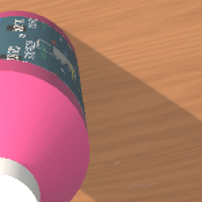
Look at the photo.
(1) What distance is the bottle @ (7, 132) from the camera at (millimetres)? Roughly is fine.
Solution: Roughly 238 mm
(2) What distance is the spot at (180, 95) from the camera at (millimetres)? Roughly is fine.
Solution: Roughly 389 mm
(3) What distance is the spot at (80, 60) from the camera at (millimetres)? Roughly is fine.
Solution: Roughly 377 mm
(4) What distance is the spot at (90, 189) from the camera at (millimetres)? Roughly is fine.
Solution: Roughly 405 mm
